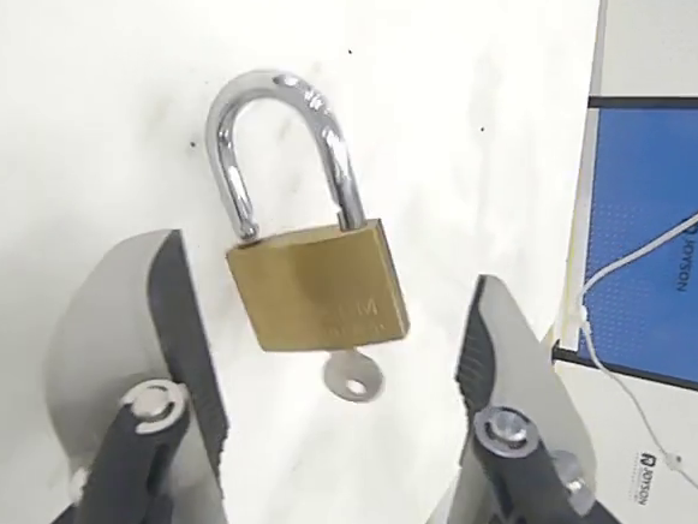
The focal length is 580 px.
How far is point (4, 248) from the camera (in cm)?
11.5
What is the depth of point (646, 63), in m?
2.559
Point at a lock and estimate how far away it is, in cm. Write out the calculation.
Position in the image: (327, 284)
Opposite edges: (250, 72), (338, 350)
Size in pixels = √((338 − 250)² + (350 − 72)²) = 292 px
True size ≈ 7.1 cm
Distance from the camera = focal length × true size / size in pixels = 580 × 7.1 / 292 = 14.1 cm
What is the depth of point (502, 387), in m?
0.102
